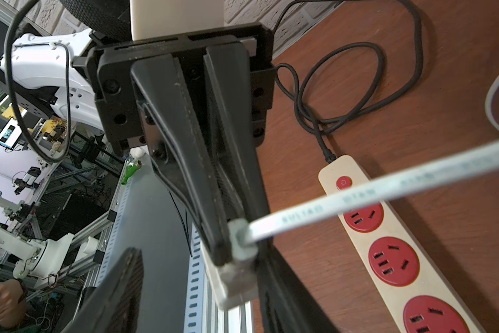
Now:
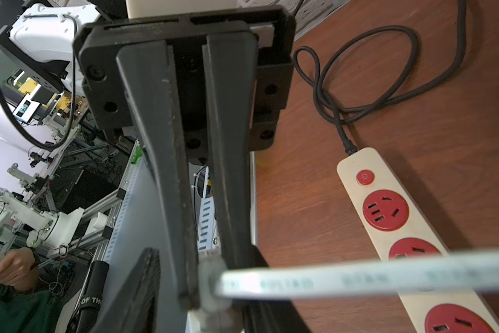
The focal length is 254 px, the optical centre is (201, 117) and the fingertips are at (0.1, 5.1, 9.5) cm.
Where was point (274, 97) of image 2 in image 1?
[261, 99]
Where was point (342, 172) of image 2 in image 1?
[323, 179]
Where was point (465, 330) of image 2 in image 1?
[437, 318]
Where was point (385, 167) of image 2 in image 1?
[361, 172]
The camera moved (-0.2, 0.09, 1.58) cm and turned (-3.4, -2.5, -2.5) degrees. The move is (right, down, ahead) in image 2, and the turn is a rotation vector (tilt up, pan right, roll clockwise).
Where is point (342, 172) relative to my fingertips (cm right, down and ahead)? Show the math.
Match in image 1: (323, 179)
Lens distortion: small
Without the rotation = (323, 179) rotated by (3.4, 2.5, 2.5) degrees = (333, 170)
Parallax in x = 333 - 342 = -9 px, too small to triangulate
Depth by eye ≈ 28.8 cm
Right of the camera ≈ 16.0 cm
Down from the camera ≈ 5.8 cm
From the fingertips = (right, down, depth) - fingertips = (16.0, 5.8, 28.8) - (0.1, 5.1, 9.5) = (15.9, 0.7, 19.3) cm
Would the fingertips close on that exact spot? no
